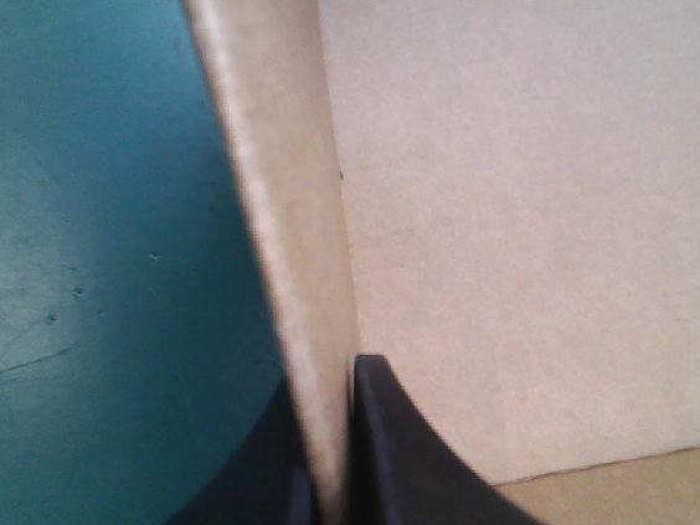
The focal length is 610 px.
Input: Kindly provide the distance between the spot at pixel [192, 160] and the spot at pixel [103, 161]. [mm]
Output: 31
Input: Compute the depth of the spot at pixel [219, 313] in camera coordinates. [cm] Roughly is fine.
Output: 23
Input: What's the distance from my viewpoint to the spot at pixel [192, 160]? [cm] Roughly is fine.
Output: 22
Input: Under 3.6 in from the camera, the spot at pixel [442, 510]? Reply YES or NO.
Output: YES.
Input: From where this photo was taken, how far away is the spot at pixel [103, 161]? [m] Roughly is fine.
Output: 0.21
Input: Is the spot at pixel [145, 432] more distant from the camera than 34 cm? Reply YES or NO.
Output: NO.
